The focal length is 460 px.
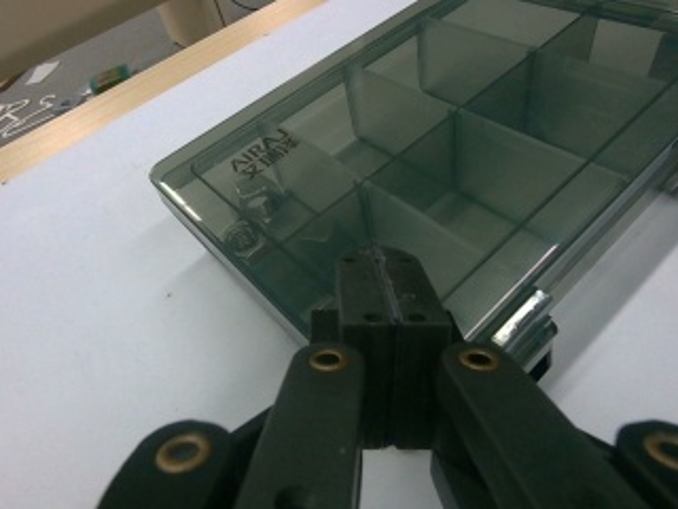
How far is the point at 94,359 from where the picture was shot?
183mm

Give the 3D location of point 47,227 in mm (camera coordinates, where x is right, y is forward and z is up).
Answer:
(-156, 245, 14)

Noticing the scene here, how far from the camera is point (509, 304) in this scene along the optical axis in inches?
4.22

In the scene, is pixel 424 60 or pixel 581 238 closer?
pixel 581 238

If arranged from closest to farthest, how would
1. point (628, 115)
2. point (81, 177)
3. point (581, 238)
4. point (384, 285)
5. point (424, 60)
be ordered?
point (384, 285) < point (581, 238) < point (628, 115) < point (424, 60) < point (81, 177)

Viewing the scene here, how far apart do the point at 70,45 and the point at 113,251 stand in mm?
1446

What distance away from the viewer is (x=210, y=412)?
159mm

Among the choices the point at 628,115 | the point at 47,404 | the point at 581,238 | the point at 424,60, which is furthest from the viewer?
the point at 424,60

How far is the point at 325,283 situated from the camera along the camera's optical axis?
127mm

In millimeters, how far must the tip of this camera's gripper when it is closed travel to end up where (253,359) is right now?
76

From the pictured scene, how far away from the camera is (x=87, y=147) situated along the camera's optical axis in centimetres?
28.8

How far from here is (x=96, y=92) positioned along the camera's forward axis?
5.728 feet

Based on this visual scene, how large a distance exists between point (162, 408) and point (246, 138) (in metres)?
0.11

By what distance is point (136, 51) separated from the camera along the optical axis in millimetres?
1967

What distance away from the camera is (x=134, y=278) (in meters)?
0.21

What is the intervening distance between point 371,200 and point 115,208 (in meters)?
0.16

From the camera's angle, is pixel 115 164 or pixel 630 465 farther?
pixel 115 164

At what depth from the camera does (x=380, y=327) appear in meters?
0.07

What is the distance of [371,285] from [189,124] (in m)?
0.23

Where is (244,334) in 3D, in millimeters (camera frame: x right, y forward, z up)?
(-36, 177, -31)

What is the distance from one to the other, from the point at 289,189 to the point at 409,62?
105mm

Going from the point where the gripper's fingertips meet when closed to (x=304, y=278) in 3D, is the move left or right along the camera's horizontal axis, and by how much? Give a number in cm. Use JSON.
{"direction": "left", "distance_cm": 1.9}

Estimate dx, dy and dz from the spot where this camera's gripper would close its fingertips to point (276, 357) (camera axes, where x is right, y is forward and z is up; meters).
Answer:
(-0.032, 0.054, -0.030)

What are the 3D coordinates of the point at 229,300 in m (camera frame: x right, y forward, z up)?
(-0.045, 0.189, -0.019)

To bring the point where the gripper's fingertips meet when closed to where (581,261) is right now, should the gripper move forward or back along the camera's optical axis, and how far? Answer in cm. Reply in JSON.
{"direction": "forward", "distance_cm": 3.0}

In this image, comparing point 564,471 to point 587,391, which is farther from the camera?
point 587,391

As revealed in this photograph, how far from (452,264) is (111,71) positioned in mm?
2046
